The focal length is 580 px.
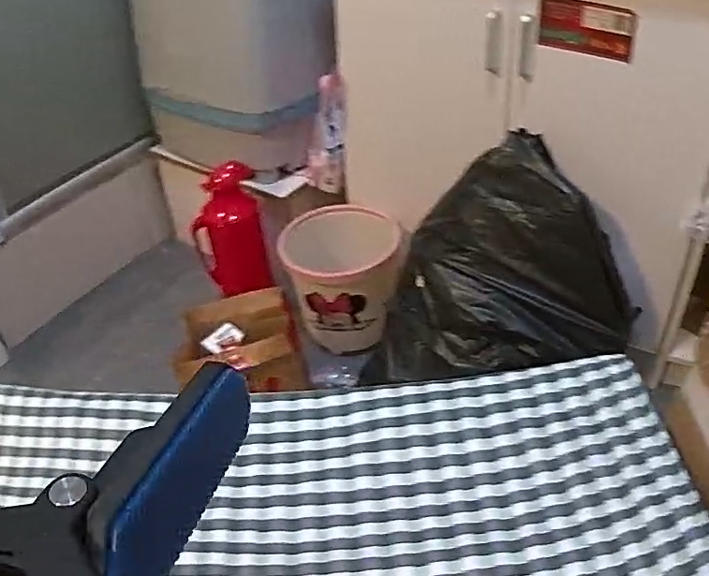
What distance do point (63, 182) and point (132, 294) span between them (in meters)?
0.33

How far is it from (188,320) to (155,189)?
2.172ft

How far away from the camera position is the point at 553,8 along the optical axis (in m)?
0.72

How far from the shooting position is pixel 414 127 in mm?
987

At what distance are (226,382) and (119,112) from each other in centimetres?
138.6

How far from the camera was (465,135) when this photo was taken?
0.93 meters

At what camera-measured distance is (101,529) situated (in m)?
0.07

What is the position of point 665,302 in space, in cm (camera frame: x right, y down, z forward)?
(51.5, 3.5, 87.0)

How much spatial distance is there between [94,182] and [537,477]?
4.170 ft

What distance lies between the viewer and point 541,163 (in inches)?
31.35

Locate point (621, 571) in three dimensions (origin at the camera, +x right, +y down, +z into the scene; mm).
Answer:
(152, 183, 300)

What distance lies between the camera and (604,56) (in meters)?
0.71

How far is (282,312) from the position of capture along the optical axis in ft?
3.04

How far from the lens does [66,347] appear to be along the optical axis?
4.123 ft

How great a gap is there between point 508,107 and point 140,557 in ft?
2.90

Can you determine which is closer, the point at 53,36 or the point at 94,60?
the point at 53,36

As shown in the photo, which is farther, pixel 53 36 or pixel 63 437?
pixel 53 36

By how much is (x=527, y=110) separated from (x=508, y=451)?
0.62 m

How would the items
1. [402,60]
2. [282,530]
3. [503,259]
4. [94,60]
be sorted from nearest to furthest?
[282,530]
[503,259]
[402,60]
[94,60]

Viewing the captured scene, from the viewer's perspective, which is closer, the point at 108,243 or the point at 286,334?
the point at 286,334

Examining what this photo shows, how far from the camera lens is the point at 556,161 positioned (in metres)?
0.85

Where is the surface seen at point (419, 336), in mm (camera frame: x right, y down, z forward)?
(103, 79, 934)

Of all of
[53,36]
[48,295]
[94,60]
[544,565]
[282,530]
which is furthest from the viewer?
[48,295]
